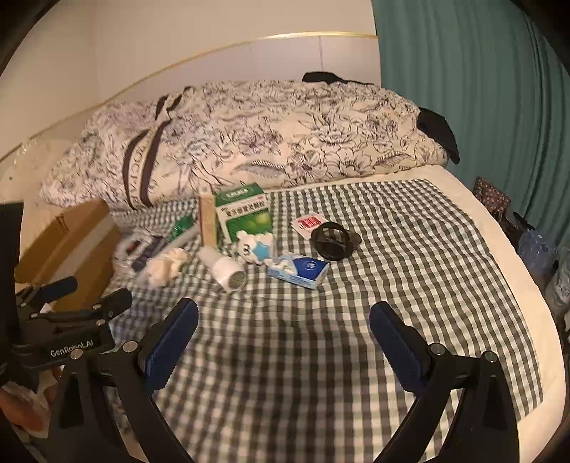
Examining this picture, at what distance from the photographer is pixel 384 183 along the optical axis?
1.554 ft

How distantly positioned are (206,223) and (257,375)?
0.865 feet

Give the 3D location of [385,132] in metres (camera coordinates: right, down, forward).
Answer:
(0.293, -0.312, 0.537)

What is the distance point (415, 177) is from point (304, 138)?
12.66 inches

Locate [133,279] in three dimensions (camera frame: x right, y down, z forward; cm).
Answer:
(-28.8, 7.5, 34.1)

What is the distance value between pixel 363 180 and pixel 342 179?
57mm

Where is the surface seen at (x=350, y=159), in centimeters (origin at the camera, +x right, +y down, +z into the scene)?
(16.6, -20.4, 51.4)

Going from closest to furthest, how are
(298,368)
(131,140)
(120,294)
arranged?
(120,294), (298,368), (131,140)

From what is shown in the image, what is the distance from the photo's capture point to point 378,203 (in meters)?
0.421

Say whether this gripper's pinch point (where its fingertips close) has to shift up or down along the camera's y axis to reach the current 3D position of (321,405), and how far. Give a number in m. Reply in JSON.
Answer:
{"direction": "down", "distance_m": 0.130}

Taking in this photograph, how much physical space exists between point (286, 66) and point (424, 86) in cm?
82.6

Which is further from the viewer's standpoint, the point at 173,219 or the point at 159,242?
the point at 173,219

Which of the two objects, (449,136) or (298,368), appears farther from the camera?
(449,136)

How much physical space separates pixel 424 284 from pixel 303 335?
182 millimetres

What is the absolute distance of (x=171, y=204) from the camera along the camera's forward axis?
0.537 m

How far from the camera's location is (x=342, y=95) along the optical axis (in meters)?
0.605

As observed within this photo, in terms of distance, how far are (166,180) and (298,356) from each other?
53.6 cm

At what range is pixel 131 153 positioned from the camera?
1.742 feet

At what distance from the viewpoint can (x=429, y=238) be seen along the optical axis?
320 mm

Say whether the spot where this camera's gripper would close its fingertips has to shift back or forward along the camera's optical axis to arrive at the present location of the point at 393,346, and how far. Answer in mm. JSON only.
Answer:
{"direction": "back", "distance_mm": 52}

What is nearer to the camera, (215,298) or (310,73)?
(215,298)

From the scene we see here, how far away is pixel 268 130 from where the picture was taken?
526 mm

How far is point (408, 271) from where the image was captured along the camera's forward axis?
282 millimetres

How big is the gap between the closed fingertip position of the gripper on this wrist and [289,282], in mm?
182

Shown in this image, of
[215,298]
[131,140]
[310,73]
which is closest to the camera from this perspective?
[215,298]

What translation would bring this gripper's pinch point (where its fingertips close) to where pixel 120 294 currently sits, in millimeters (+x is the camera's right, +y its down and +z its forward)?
(-132, 7, 6)

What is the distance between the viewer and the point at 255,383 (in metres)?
0.202
